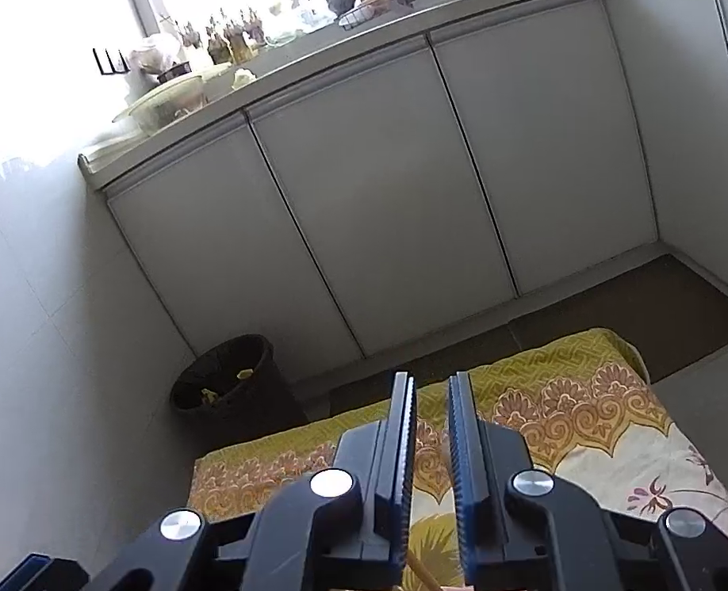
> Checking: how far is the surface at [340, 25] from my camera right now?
124.7 centimeters
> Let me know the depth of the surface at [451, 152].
98.1 centimeters
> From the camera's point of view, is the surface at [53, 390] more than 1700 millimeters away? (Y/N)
N
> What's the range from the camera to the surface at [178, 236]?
105.9 centimeters
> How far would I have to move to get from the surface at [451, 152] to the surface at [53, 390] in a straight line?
89.4 centimeters
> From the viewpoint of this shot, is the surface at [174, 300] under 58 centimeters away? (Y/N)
N
